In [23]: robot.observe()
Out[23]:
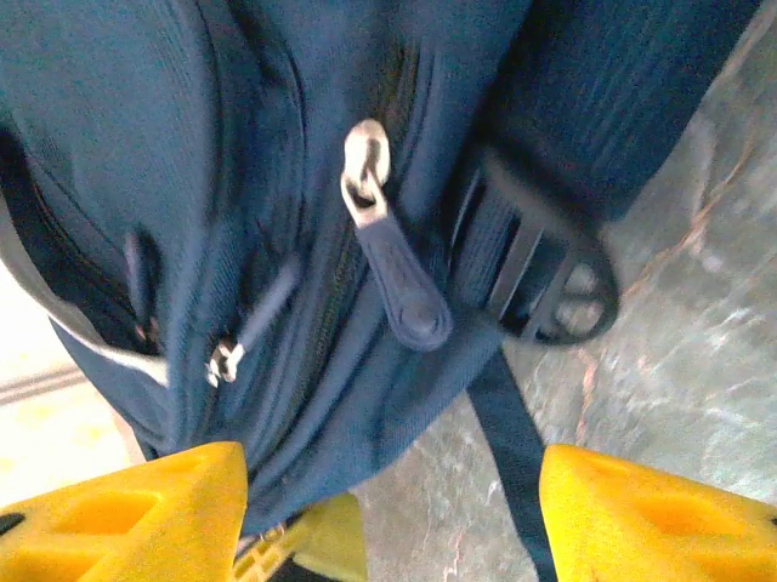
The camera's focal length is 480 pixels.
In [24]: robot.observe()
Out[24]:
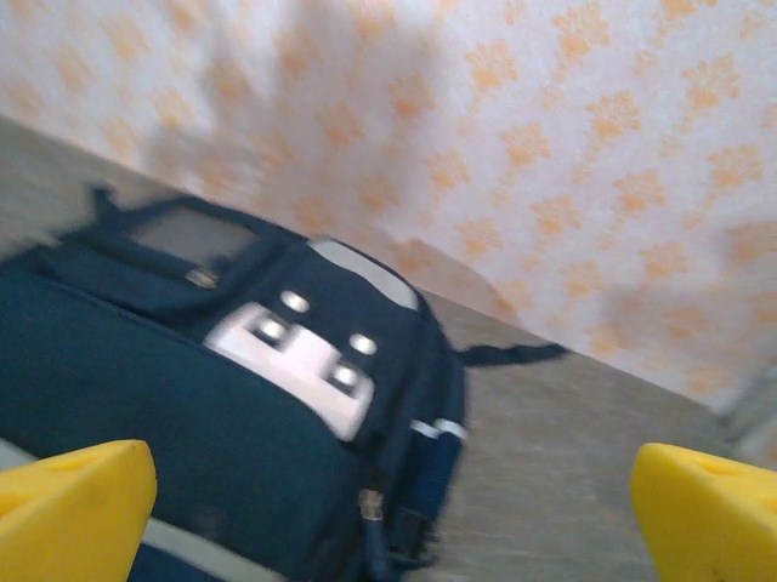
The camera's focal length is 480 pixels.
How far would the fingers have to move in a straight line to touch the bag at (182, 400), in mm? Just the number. 215
